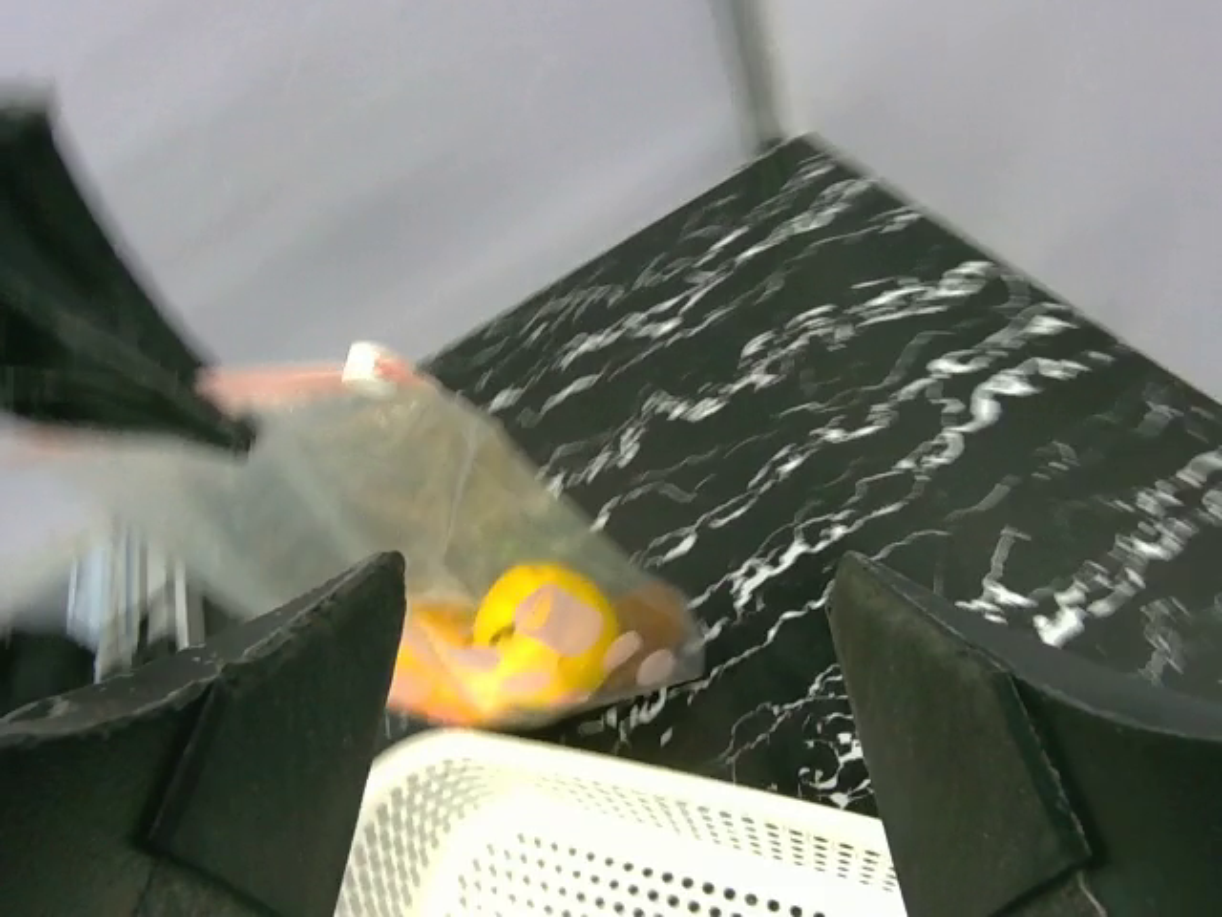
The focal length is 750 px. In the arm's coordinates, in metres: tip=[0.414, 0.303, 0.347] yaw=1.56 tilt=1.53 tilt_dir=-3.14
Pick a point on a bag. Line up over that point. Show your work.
Bag: pixel (363, 467)
Spot straight below the gripper: (775, 850)
Error right in the picture ≈ -0.112 m
Error up in the picture ≈ 0.091 m
Picture right, in the arm's axes = (cos(yaw), sin(yaw)) = (cos(1.56), sin(1.56)) = (0.011, 1.000)
Picture up, in the arm's axes = (-sin(yaw), cos(yaw)) = (-1.000, 0.011)
Move = error right × picture right + error up × picture up = -0.112 × (0.011, 1.000) + 0.091 × (-1.000, 0.011) = (-0.092, -0.111) m
Target = tip + move = (0.414, 0.303) + (-0.092, -0.111) = (0.322, 0.192) m
Distance to move = √((-0.092)² + (-0.111)²) = 0.144 m
Lined up already (within 0.02 m)? 0.144 ≥ 0.02, so no
